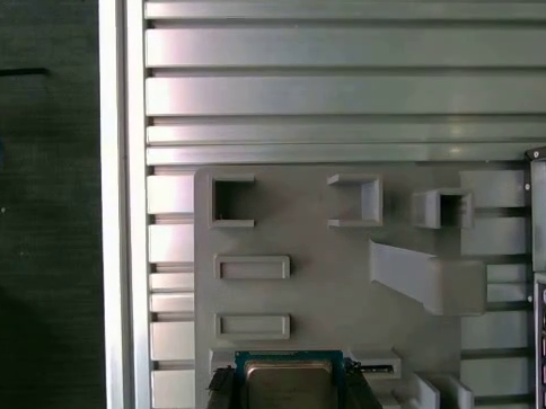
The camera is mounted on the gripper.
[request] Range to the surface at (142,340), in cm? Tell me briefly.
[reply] Depth: 35.7 centimetres.
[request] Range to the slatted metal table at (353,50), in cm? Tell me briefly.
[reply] Depth: 37.2 centimetres.
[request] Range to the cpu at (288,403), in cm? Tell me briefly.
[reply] Depth: 14.5 centimetres.
